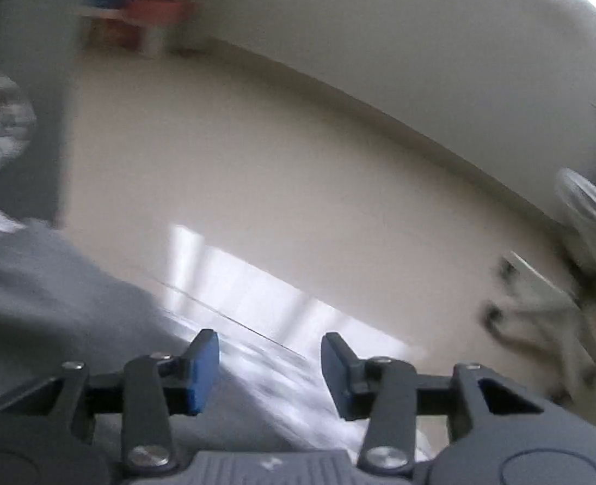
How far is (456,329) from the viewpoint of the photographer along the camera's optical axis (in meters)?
1.042

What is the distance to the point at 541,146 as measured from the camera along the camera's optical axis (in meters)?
1.687

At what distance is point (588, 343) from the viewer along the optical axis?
1.105 metres

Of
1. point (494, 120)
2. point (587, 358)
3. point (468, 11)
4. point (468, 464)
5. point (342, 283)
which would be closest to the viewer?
point (468, 464)

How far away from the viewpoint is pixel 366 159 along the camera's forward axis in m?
1.583

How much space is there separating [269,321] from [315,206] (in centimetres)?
47.3

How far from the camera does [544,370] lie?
1.058 metres

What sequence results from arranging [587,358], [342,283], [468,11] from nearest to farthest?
[342,283] → [587,358] → [468,11]

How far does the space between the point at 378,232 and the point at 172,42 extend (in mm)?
1281

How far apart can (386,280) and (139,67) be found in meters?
1.306

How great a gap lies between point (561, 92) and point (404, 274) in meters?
1.298

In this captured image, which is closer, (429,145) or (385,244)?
(385,244)

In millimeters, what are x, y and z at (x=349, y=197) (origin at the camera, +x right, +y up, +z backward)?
(171, 148, -1326)

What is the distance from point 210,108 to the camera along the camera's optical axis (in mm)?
1440

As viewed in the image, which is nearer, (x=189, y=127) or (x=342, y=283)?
(x=342, y=283)

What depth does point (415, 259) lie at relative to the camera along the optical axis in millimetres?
1208

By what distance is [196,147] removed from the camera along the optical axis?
1.212 metres

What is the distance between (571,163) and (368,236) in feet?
4.310

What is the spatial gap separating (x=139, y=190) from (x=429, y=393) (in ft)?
3.291

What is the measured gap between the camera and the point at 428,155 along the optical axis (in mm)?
1883

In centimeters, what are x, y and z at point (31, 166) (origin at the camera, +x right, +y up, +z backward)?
(-42.9, 12.4, -54.2)

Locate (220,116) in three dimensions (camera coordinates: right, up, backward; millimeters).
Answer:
(-279, 460, -1413)

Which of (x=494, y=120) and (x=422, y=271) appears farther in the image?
(x=494, y=120)
